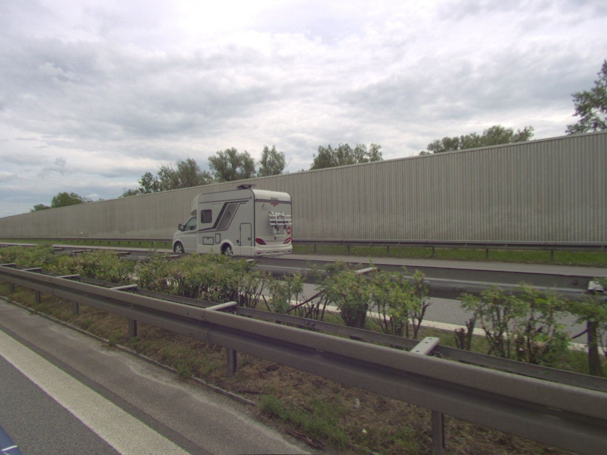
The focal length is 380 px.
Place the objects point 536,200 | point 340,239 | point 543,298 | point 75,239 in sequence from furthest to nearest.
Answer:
1. point 75,239
2. point 536,200
3. point 340,239
4. point 543,298

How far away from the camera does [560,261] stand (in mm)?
13449

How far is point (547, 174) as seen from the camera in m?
14.9

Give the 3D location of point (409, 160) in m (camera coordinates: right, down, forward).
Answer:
(4.91, -3.02, 18.03)

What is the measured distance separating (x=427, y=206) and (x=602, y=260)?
6.49 metres

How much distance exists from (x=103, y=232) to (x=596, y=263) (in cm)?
3993

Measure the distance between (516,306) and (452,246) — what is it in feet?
42.5

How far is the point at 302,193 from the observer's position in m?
11.9

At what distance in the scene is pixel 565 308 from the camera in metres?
2.76

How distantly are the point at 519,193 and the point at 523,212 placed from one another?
706 mm

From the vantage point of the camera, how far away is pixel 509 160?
15613 millimetres

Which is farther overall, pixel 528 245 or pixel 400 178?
pixel 400 178

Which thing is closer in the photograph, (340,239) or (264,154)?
(340,239)

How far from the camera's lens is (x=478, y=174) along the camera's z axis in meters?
16.3

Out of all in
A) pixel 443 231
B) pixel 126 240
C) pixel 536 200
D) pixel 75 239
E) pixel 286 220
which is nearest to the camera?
pixel 286 220

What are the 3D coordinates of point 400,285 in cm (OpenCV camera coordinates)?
(80, 47, 321)

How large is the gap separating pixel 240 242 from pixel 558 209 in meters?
11.8

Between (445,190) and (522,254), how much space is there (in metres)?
4.00

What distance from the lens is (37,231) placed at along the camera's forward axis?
54315mm

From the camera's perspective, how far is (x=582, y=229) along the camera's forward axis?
1433 cm

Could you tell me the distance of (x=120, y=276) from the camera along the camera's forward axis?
9.83 metres

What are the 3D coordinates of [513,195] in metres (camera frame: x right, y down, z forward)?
(8.31, -1.23, 15.61)

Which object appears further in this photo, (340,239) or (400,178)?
(400,178)
